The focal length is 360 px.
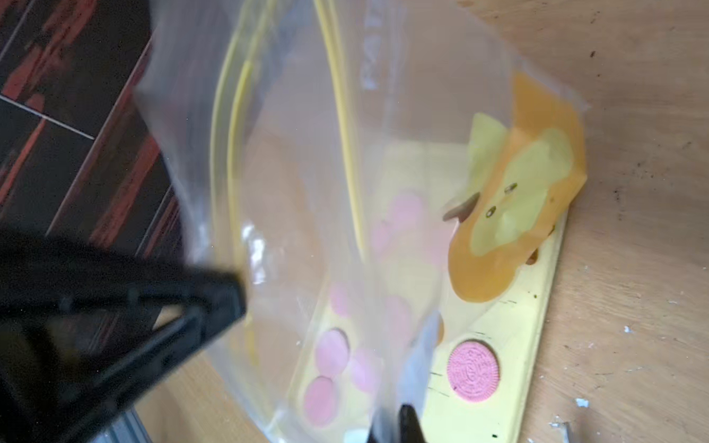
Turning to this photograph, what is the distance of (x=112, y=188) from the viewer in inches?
22.10

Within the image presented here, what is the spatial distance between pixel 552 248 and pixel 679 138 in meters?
0.116

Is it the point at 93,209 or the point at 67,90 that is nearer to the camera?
the point at 67,90

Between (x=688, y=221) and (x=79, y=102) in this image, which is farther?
(x=79, y=102)

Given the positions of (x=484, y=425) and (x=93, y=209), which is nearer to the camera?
(x=484, y=425)

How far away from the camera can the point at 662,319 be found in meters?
0.217

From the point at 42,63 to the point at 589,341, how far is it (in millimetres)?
652

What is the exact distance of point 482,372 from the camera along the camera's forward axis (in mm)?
272

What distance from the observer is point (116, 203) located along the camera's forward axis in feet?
1.876

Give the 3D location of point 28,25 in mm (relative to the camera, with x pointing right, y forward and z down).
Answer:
(-382, 462, -216)

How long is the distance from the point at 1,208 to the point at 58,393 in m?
0.526

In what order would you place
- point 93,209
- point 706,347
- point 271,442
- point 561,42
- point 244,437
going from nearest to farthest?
point 706,347 < point 561,42 < point 271,442 < point 244,437 < point 93,209

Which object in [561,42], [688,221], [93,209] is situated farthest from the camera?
[93,209]

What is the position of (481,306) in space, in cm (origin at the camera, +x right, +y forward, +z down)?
(10.7, 28.7, 6.6)

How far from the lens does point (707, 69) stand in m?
0.242

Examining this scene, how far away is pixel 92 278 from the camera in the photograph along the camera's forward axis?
0.112 metres

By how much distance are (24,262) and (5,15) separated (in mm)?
520

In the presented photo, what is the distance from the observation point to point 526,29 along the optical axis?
1.127 feet

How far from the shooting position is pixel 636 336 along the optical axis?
8.76 inches

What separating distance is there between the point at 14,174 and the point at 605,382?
2.196ft

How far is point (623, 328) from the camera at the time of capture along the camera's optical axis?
228 mm

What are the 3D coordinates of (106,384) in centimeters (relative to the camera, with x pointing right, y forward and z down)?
(-7.5, 11.6, 4.6)

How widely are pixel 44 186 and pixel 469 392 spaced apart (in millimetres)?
577
